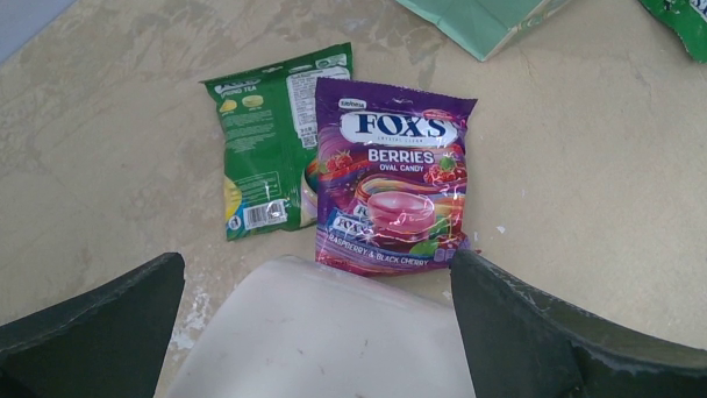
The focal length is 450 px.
Query: How far should you strafe to line up with the green tea packet @ 271,151? Reply in plain English.
Result: The TCP must translate sideways to align with the green tea packet @ 271,151, by 4.9 cm to the left.
Query: Advance the TCP 9.3 cm along its approach direction: would it remain short of the green tea packet @ 271,151? Return a boolean.
Result: True
